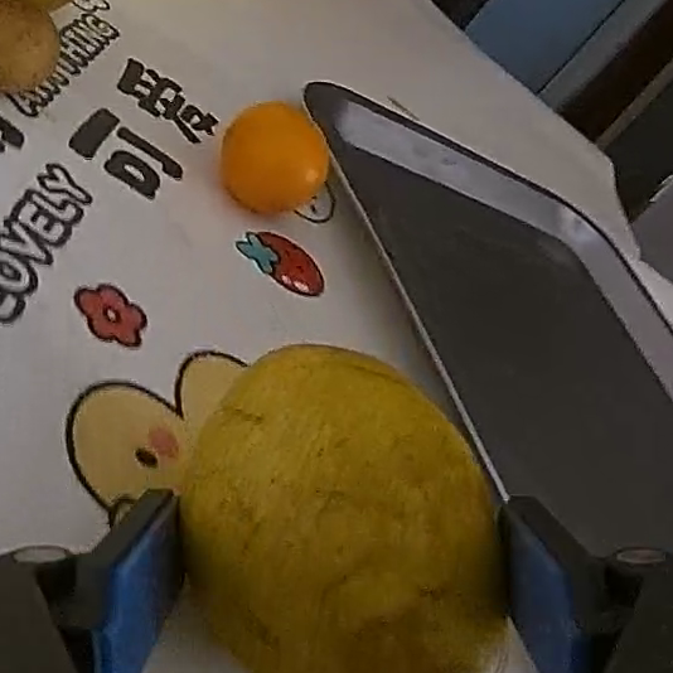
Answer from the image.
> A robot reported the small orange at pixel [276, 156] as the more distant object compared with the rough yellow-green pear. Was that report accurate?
Yes.
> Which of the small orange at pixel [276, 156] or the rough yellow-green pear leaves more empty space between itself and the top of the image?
The rough yellow-green pear.
